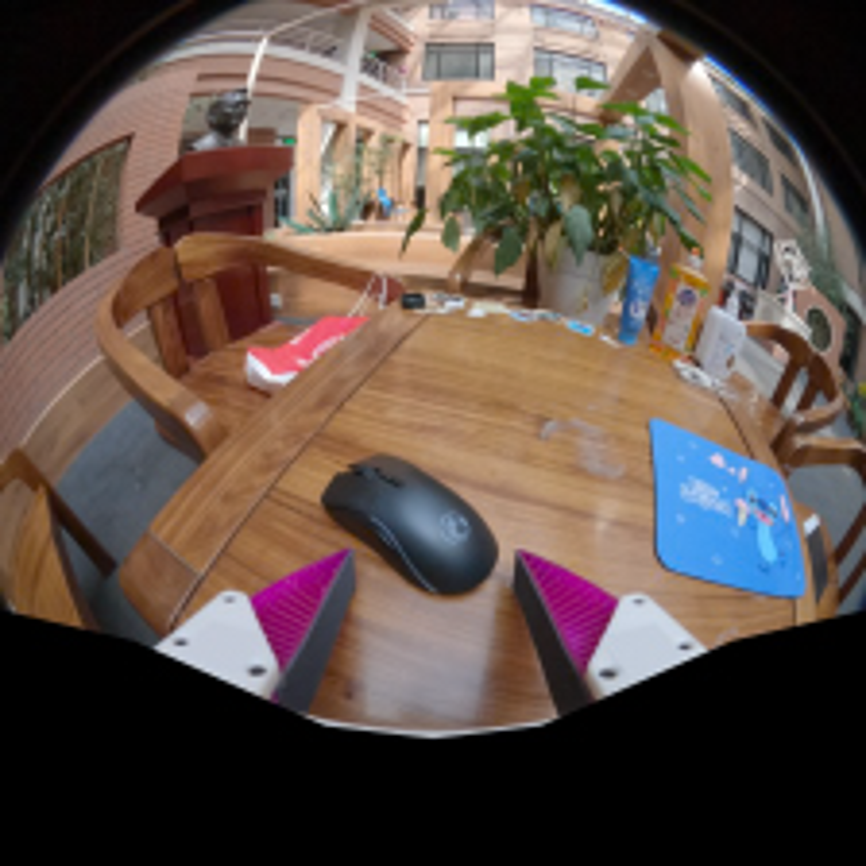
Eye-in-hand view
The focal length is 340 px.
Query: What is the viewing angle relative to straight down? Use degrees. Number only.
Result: 50
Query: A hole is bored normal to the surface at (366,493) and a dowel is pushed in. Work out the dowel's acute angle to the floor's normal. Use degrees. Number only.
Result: 23
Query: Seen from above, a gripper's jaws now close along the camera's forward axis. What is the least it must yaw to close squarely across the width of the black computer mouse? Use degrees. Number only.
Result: 36
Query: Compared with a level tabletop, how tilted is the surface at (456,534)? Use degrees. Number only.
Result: 26
